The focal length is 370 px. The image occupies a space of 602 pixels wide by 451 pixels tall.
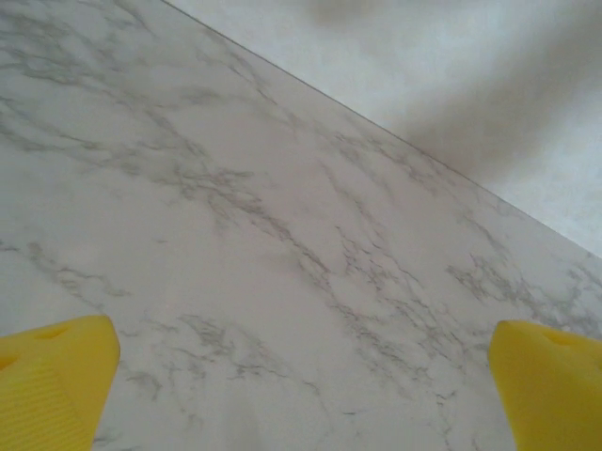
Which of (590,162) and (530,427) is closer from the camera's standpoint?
(530,427)

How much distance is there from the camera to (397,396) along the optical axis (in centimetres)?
34.5

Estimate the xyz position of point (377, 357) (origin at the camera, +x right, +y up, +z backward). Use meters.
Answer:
(0.075, -0.129, -0.353)

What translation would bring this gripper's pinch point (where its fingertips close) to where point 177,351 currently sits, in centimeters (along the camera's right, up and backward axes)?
(-9.5, -6.9, -18.6)

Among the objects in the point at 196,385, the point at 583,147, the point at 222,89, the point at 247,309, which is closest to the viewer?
the point at 196,385

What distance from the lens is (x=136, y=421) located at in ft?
0.82

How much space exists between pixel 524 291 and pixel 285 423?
37.7 cm

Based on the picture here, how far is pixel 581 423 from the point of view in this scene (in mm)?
66

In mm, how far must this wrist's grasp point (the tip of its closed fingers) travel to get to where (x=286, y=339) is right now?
238

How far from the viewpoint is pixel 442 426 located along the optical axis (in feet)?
1.15

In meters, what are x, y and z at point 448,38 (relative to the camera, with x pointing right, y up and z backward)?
(0.159, 0.198, -0.390)

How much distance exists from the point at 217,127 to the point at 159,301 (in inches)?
7.54

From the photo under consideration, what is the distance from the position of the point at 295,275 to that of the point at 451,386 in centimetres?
20.0

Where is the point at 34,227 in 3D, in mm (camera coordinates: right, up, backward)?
(-200, -3, -275)

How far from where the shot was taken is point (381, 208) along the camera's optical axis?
1.446ft

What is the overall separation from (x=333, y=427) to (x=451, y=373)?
15.1 cm

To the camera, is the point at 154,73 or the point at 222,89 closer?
the point at 154,73

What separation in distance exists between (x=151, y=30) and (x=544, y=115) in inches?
18.27

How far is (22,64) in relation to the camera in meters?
0.33

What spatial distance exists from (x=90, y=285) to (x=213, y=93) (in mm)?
239

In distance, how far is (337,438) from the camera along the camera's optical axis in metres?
0.30

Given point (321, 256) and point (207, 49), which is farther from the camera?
point (207, 49)

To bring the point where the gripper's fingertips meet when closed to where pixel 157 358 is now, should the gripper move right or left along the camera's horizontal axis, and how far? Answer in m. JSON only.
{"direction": "left", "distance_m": 0.107}

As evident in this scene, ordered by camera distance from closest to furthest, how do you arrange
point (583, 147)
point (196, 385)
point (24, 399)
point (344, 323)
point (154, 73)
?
point (24, 399)
point (196, 385)
point (344, 323)
point (154, 73)
point (583, 147)

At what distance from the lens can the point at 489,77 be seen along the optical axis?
41.3 centimetres

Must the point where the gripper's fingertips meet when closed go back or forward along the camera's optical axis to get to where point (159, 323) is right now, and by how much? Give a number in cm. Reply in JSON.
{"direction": "forward", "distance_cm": 18.9}

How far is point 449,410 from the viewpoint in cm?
36.2
